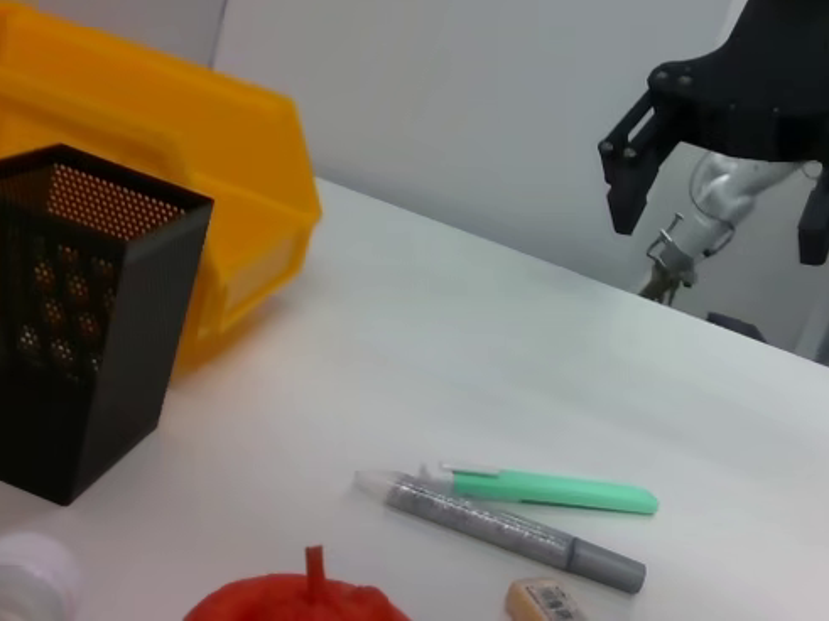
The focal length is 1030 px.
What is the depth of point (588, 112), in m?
0.853
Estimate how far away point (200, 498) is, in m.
0.416
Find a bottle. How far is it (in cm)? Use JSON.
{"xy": [26, 579], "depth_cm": 28.3}
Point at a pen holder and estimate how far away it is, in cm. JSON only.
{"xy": [68, 253], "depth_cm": 35.9}
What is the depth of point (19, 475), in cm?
38.7
